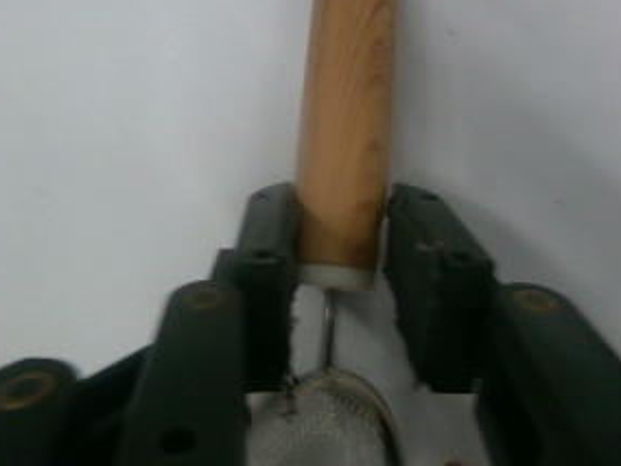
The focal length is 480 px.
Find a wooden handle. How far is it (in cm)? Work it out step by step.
Location: (342, 178)
Edge pixels: (303, 111), (391, 115)
Size in the image = sqrt((391 - 303)^2 + (115 - 111)^2) = 88 px
Real size ≈ 1.8 cm
Distance from the camera = focal length * real size / size in the image = 480 * 1.8 / 88 = 9.8 cm
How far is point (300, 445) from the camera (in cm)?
9.1
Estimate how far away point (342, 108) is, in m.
0.094
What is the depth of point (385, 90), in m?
0.095
